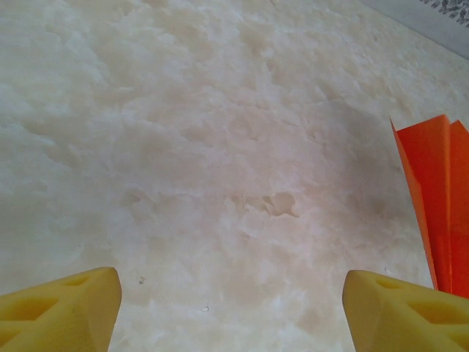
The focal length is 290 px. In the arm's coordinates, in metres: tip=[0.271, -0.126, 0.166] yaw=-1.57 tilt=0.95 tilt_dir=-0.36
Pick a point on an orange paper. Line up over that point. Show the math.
Orange paper: pixel (432, 146)
Where the gripper would land: (142, 294)
Offset right in the image ~ 0.212 m
Offset up in the image ~ 0.122 m
Image right, in the arm's axes = (cos(yaw), sin(yaw)) = (cos(-1.57), sin(-1.57)) = (0.001, -1.000)
Image up, in the arm's axes = (-sin(yaw), cos(yaw)) = (1.000, 0.001)
Move = offset right * image right + offset up * image up = 0.212 * (0.001, -1.000) + 0.122 * (1.000, 0.001) = (0.122, -0.212) m
Goal = tip + move = (0.271, -0.126) + (0.122, -0.212) = (0.393, -0.338) m
Distance to move = sqrt(0.122**2 + (-0.212)**2) = 0.245 m
Lined up to begin with (within 0.02 m)? 0.245 >= 0.02, so no
